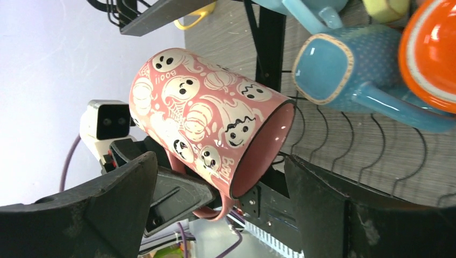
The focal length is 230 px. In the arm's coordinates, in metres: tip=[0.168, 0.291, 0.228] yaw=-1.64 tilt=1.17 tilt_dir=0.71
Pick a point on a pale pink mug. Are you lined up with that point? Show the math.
Pale pink mug: pixel (217, 118)
Where the gripper would land if lowered straight down: (223, 159)
Gap right in the image ≈ -0.007 m
Gap up in the image ≈ 0.026 m
Image right, in the arm's axes = (cos(yaw), sin(yaw)) = (cos(-1.64), sin(-1.64)) = (-0.069, -0.998)
Image up, in the arm's axes = (-sin(yaw), cos(yaw)) = (0.998, -0.069)
Move = gap right × image right + gap up × image up = -0.007 × (-0.069, -0.998) + 0.026 × (0.998, -0.069) = (0.026, 0.005) m
New position = tip + move = (0.168, 0.291) + (0.026, 0.005) = (0.194, 0.296) m
Distance to move = √(0.026² + 0.005²) = 0.026 m
Lined up (within 0.02 m)? 0.026 ≥ 0.02, so no
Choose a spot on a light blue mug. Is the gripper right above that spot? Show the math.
Light blue mug: pixel (347, 78)
Where the gripper would land if lowered straight down: (223, 159)
Gap right in the image ≈ 0.028 m
Gap up in the image ≈ 0.053 m
Image right, in the arm's axes = (cos(yaw), sin(yaw)) = (cos(-1.64), sin(-1.64)) = (-0.069, -0.998)
Image up, in the arm's axes = (-sin(yaw), cos(yaw)) = (0.998, -0.069)
Move = gap right × image right + gap up × image up = 0.028 × (-0.069, -0.998) + 0.053 × (0.998, -0.069) = (0.051, -0.032) m
New position = tip + move = (0.168, 0.291) + (0.051, -0.032) = (0.219, 0.259) m
Distance to move = √(0.051² + (-0.032)²) = 0.060 m
Lined up (within 0.02 m)? 0.060 ≥ 0.02, so no
